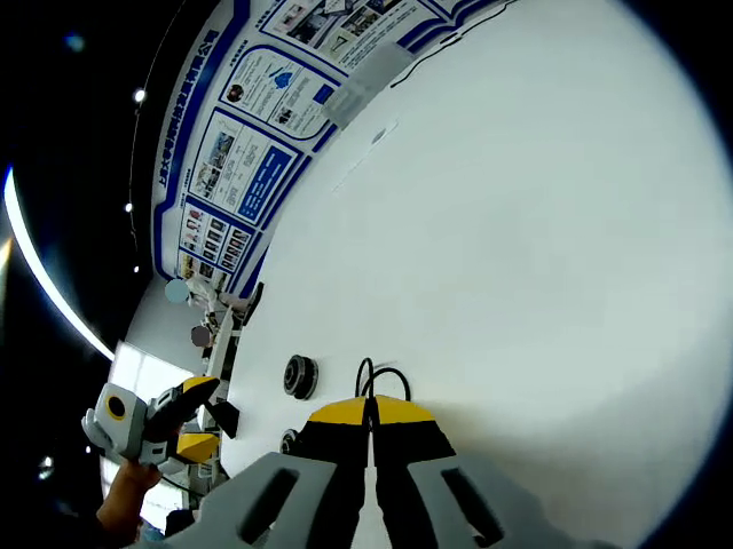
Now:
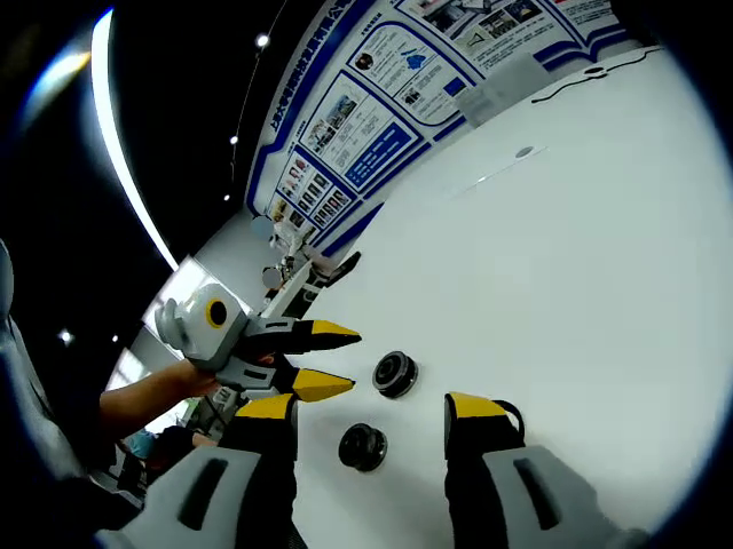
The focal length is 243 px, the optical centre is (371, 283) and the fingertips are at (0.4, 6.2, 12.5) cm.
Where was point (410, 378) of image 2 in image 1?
[311, 375]
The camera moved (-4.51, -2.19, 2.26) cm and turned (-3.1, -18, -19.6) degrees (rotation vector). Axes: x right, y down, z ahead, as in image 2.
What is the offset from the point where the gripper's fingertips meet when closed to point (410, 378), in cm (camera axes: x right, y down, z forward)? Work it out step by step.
In image 1: (311, 375)
Lens distortion: too large to triangulate
Depth by eye ≈ 19.7 cm
Right of the camera ≈ 3.4 cm
Down from the camera ≈ 8.3 cm
Offset = (right, down, depth) - fingertips = (3.4, 8.3, 19.7) - (0.4, 6.2, 12.5) = (3.0, 2.1, 7.2) cm
Is that point where the fingertips would close? no
